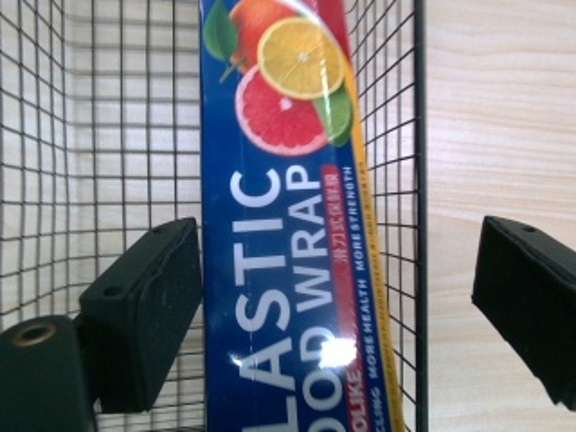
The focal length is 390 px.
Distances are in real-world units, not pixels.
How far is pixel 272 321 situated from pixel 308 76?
7.4cm

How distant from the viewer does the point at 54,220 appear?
19.1cm

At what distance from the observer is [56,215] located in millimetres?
192

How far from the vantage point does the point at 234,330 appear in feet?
0.326

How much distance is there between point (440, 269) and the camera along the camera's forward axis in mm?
224

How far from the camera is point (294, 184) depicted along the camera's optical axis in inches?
4.36

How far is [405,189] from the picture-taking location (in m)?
0.222

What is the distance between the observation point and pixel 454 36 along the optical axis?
0.225 meters

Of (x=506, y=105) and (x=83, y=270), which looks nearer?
(x=83, y=270)

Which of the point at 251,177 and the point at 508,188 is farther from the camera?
the point at 508,188

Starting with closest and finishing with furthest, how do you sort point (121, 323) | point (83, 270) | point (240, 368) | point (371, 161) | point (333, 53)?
point (121, 323) → point (240, 368) → point (333, 53) → point (83, 270) → point (371, 161)

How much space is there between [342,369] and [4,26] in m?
0.218

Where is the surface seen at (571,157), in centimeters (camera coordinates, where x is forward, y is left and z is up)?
(23.7, -17.8, 3.7)

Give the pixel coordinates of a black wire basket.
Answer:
(54, 135)

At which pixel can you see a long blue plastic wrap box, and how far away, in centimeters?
[297,224], 10.8 centimeters

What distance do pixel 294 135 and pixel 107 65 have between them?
5.23 inches

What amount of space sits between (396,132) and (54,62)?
17.7 centimetres

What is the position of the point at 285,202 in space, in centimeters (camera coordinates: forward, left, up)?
(10.9, 0.1, 0.4)

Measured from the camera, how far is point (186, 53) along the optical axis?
202mm
